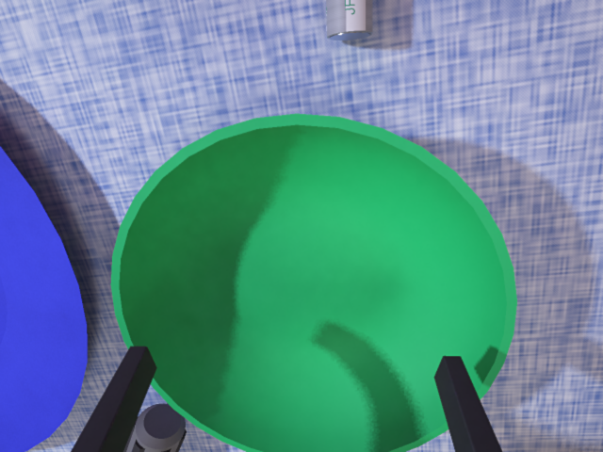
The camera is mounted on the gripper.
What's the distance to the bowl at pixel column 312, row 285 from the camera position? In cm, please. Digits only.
14.5
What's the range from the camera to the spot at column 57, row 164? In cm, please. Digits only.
14.4
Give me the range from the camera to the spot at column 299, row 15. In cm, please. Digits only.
11.5
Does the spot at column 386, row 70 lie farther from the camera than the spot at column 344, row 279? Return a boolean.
false
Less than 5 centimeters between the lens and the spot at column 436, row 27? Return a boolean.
false
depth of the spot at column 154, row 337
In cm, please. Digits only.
13.7
